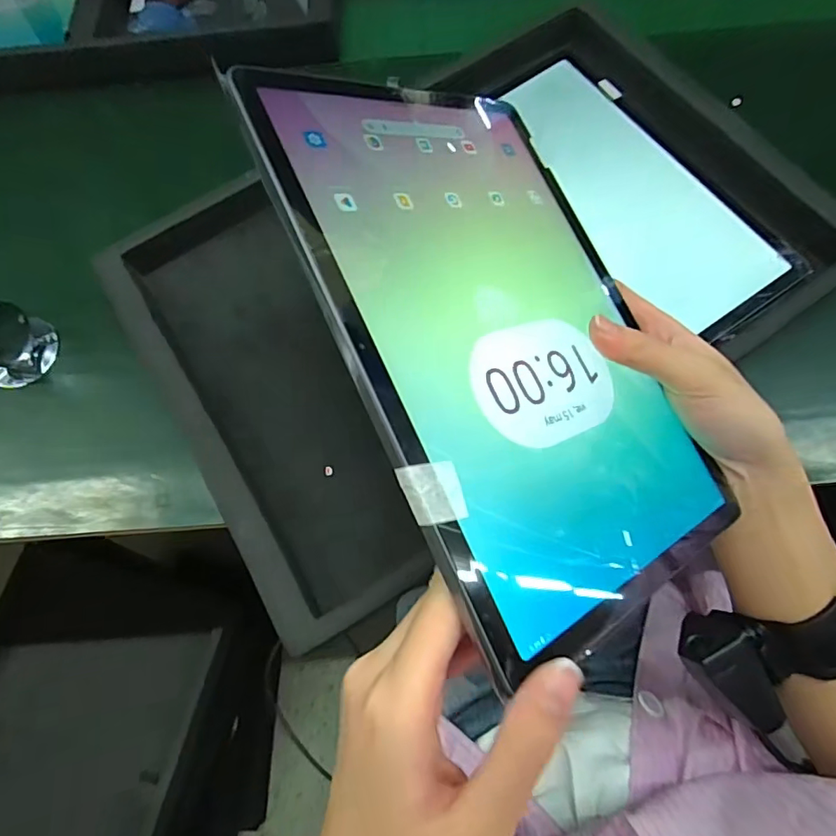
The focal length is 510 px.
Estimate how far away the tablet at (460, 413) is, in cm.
22.4
